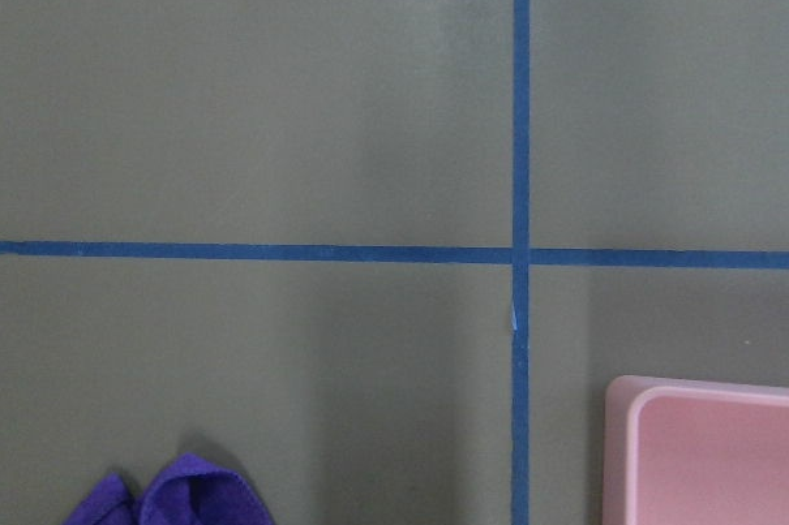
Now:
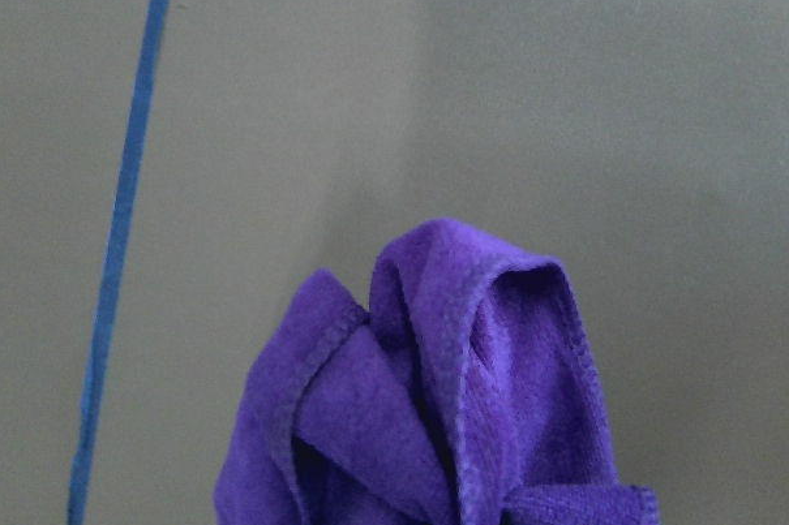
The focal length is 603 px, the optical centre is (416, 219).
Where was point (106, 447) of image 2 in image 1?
out of view
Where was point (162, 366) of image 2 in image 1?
out of view
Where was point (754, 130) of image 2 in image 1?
[287, 352]
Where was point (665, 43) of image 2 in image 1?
[232, 302]
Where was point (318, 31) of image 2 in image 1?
[27, 310]
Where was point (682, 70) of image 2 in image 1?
[243, 318]
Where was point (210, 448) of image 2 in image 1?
out of view
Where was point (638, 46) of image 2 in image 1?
[216, 305]
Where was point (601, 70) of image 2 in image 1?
[197, 322]
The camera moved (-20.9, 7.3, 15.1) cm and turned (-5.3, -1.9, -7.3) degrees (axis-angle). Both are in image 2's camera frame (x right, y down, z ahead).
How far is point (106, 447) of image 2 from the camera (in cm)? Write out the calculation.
Match in image 1: out of view, so can't triangulate
Depth by eye ≈ 27.6 cm
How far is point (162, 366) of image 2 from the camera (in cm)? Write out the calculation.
Match in image 1: out of view, so can't triangulate
Depth by eye ≈ 27.3 cm
